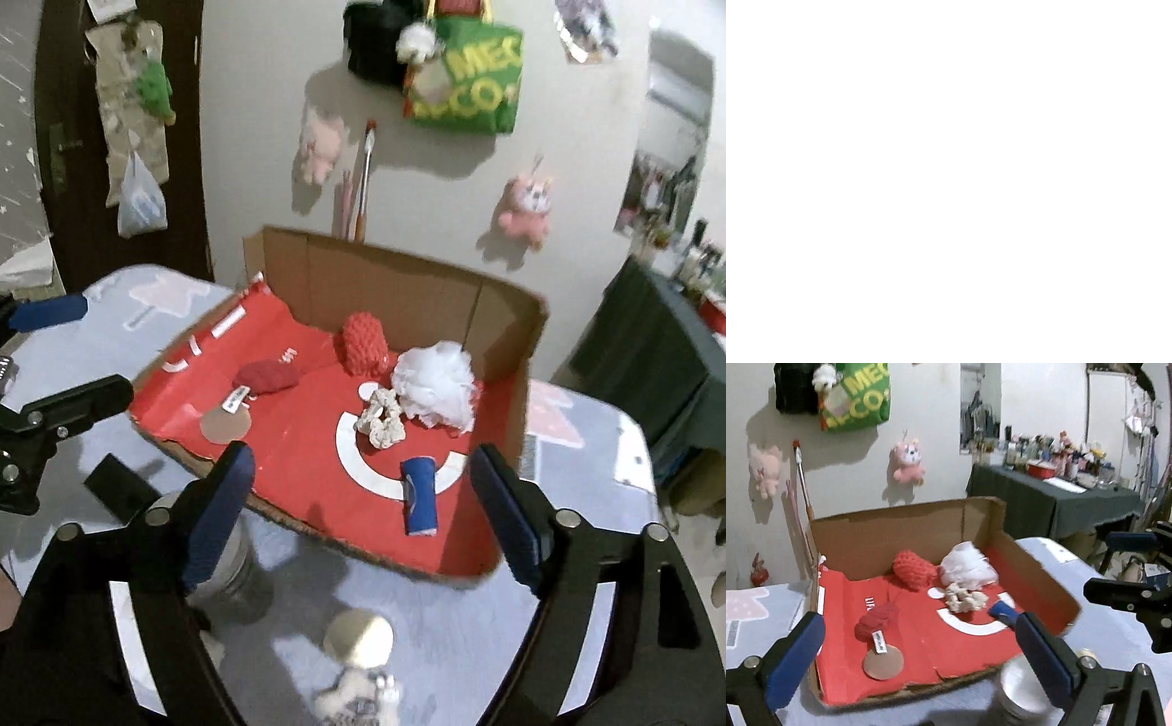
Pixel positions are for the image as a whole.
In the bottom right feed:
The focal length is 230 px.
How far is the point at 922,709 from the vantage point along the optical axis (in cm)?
22.1

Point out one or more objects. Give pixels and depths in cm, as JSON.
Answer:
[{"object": "box", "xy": [1036, 584], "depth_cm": 37.8}]

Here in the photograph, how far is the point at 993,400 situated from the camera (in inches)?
48.46

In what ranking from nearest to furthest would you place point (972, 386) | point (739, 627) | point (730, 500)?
point (739, 627), point (730, 500), point (972, 386)

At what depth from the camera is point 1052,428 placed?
1.500 m

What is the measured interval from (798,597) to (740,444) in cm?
105.5

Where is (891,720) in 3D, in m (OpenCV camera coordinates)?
(-0.058, 0.202, 0.203)

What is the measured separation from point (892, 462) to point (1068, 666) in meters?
1.260

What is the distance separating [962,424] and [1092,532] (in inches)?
44.51

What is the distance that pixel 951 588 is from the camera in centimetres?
37.6

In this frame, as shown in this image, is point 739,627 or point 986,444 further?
point 986,444

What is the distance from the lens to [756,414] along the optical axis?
0.709m

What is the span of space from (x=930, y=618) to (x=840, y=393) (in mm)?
941

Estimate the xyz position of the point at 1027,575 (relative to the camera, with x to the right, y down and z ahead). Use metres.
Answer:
(0.142, 0.055, 0.398)

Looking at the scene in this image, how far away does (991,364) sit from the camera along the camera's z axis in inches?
43.33

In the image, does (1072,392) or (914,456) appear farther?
(1072,392)

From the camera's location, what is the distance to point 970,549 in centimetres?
41.4

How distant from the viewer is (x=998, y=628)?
34.0 cm
